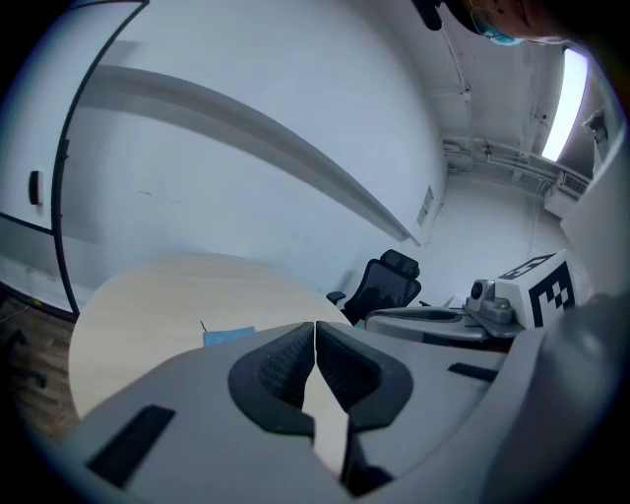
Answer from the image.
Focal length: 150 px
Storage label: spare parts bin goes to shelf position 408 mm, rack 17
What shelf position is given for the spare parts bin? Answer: 408 mm
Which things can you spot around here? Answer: I can see a pale table, a small flat blue item, a black office chair, a grey gripper with dark fingers, a block with a black-and-white marker pattern, and a bright ceiling light.
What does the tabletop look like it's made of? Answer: It looks like pale wood or a wood-effect laminate.
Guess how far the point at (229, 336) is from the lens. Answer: I'd estimate 0.389 m.
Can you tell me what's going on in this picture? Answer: A wide fisheye view from a gripper shows its grey body and dark fingers in front of a pale round-edged table, with an office chair and white walls beyond.
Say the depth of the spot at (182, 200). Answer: 0.614 m or so.
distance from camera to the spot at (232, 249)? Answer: Depth: 0.891 m.
